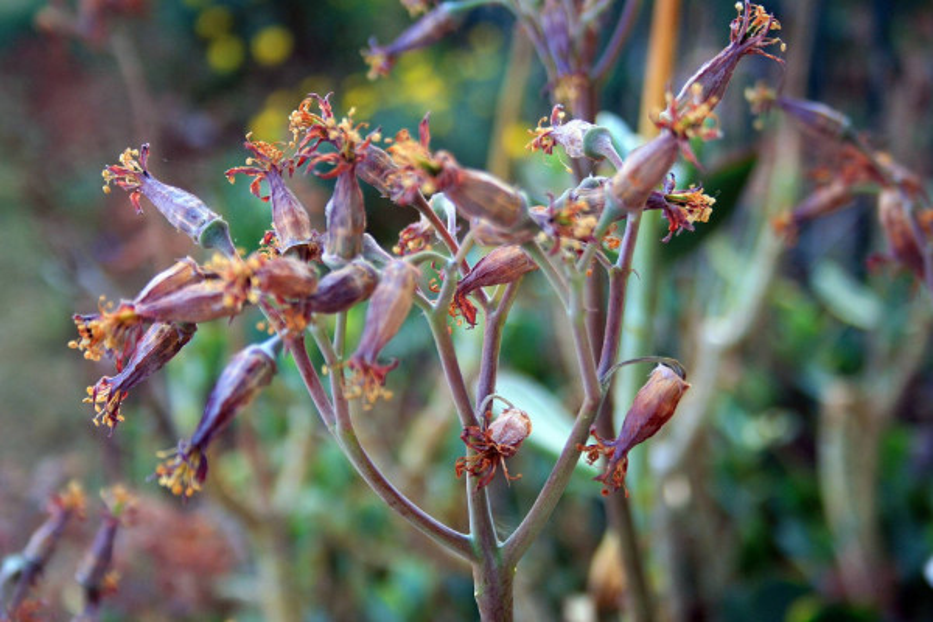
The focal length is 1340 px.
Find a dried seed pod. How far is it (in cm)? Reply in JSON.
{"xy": [218, 415], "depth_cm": 16.0}
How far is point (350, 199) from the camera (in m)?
0.160
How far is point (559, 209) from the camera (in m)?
0.159
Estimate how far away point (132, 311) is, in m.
0.161
